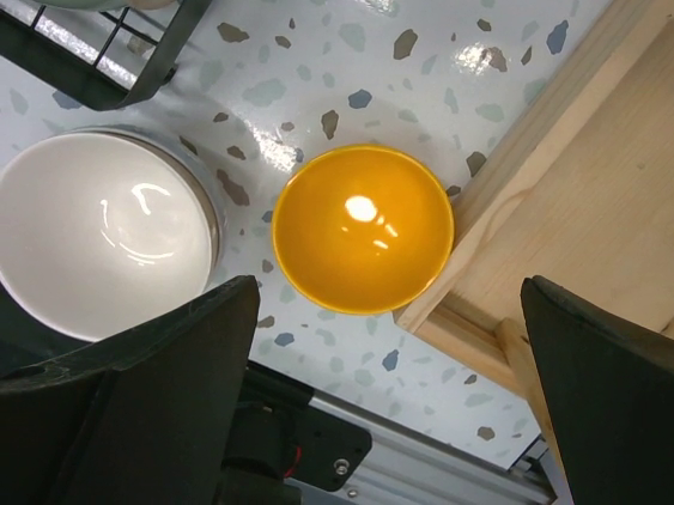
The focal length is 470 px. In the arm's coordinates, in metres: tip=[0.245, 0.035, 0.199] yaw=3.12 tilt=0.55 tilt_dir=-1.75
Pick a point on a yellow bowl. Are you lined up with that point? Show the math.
Yellow bowl: at (363, 226)
Spot straight below the gripper: (365, 172)
Offset right in the picture ≈ -0.002 m
Offset up in the picture ≈ -0.041 m
Picture right, in the arm's axes = (cos(yaw), sin(yaw)) = (cos(3.12), sin(3.12)) = (-1.000, 0.022)
Picture up, in the arm's axes = (-sin(yaw), cos(yaw)) = (-0.022, -1.000)
Move = offset right * picture right + offset up * picture up = -0.002 * (-1.000, 0.022) + (-0.041) * (-0.022, -1.000) = (0.003, 0.041) m
Goal = tip + move = (0.245, 0.035) + (0.003, 0.041) = (0.248, 0.076) m
Distance to move = sqrt(0.003^2 + 0.041^2) = 0.041 m
Lined up (within 0.02 m)? 0.041 >= 0.02, so no
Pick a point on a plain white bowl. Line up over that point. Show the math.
Plain white bowl: at (108, 244)
Spot straight below the gripper: (365, 172)
Offset right in the picture ≈ -0.166 m
Offset up in the picture ≈ -0.045 m
Picture right, in the arm's axes = (cos(yaw), sin(yaw)) = (cos(3.12), sin(3.12)) = (-1.000, 0.022)
Picture up, in the arm's axes = (-sin(yaw), cos(yaw)) = (-0.022, -1.000)
Move = offset right * picture right + offset up * picture up = -0.166 * (-1.000, 0.022) + (-0.045) * (-0.022, -1.000) = (0.167, 0.041) m
Goal = tip + move = (0.245, 0.035) + (0.167, 0.041) = (0.412, 0.076) m
Distance to move = sqrt(0.167^2 + 0.041^2) = 0.172 m
Already lined up (within 0.02 m)? 0.172 >= 0.02, so no
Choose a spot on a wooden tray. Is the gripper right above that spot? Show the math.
Wooden tray: at (620, 193)
Spot straight below the gripper: (365, 172)
Offset right in the picture ≈ 0.192 m
Offset up in the picture ≈ -0.026 m
Picture right, in the arm's axes = (cos(yaw), sin(yaw)) = (cos(3.12), sin(3.12)) = (-1.000, 0.022)
Picture up, in the arm's axes = (-sin(yaw), cos(yaw)) = (-0.022, -1.000)
Move = offset right * picture right + offset up * picture up = 0.192 * (-1.000, 0.022) + (-0.026) * (-0.022, -1.000) = (-0.191, 0.030) m
Goal = tip + move = (0.245, 0.035) + (-0.191, 0.030) = (0.054, 0.065) m
Distance to move = sqrt((-0.191)^2 + 0.030^2) = 0.193 m
Lined up (within 0.02 m)? 0.193 >= 0.02, so no
